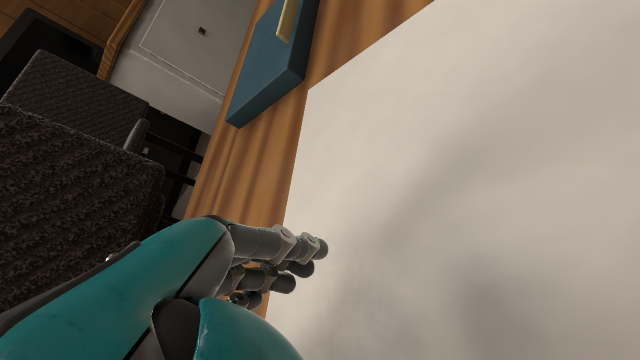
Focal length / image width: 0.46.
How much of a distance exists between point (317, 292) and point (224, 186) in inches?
8.54

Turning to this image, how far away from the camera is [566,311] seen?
0.09 metres

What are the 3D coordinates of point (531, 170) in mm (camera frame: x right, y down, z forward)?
(76, -3, 110)

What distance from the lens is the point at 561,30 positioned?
12.1 cm

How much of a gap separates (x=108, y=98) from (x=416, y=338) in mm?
1886

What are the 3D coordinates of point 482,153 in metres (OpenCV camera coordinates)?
(0.067, -0.011, 0.126)

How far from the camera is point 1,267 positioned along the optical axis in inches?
15.68

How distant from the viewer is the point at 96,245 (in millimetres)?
470

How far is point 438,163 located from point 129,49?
1.97 m

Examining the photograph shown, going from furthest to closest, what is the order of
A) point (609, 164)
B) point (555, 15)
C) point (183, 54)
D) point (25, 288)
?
point (183, 54)
point (25, 288)
point (555, 15)
point (609, 164)

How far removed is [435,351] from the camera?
0.362 ft

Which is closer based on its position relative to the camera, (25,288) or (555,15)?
(555,15)

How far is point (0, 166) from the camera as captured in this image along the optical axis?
42.1 centimetres

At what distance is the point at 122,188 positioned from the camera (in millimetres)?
513

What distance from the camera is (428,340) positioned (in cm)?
11.4

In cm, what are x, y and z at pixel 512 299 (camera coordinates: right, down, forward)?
(6.2, 3.9, 9.9)

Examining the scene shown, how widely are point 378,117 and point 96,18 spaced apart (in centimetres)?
346.9

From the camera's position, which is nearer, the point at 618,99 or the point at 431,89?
the point at 618,99

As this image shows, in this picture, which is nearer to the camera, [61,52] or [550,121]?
[550,121]

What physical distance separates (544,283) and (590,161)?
0.04m

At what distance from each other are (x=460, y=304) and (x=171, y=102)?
2.22 m

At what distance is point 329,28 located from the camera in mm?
299

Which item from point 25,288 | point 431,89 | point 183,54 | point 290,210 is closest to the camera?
point 431,89
